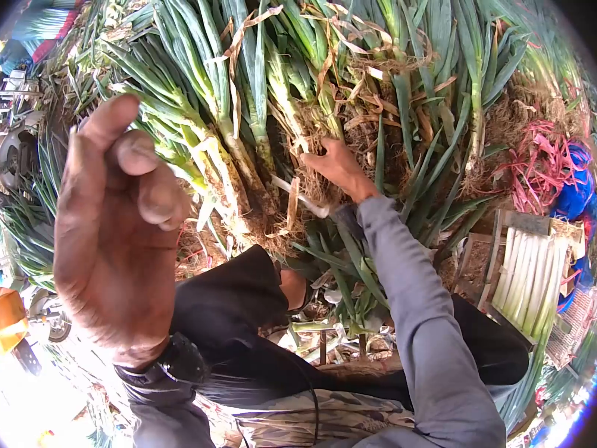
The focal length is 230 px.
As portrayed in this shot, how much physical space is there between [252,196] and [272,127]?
0.657ft

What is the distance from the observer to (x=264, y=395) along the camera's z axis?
29.7 cm

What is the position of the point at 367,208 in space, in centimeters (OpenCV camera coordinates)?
(11.4, -2.6, 36.8)

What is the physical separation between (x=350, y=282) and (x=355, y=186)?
0.990ft

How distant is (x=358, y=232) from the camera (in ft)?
1.369

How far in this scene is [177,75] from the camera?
18.92 inches

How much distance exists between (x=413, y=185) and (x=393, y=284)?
0.294 meters

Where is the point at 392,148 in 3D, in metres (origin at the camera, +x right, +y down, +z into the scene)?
(0.232, -0.187, 0.511)

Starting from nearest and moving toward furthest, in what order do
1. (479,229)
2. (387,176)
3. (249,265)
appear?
(249,265), (387,176), (479,229)

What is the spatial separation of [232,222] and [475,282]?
850 millimetres

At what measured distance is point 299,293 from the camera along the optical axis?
0.601 metres

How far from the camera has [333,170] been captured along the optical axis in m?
0.396

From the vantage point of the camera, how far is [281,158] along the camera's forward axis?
0.588m

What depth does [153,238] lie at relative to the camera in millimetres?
123

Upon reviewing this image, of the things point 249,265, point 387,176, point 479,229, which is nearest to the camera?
point 249,265

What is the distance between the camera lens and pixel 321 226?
1.921 ft

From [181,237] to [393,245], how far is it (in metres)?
0.609

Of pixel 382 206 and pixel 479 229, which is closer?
pixel 382 206

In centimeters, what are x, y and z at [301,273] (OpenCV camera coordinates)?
(1.0, 13.4, 61.1)

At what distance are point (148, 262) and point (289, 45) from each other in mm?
642

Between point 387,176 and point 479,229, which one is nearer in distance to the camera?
point 387,176

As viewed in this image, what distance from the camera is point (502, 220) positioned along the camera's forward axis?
0.426 meters

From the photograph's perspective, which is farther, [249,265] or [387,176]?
[387,176]
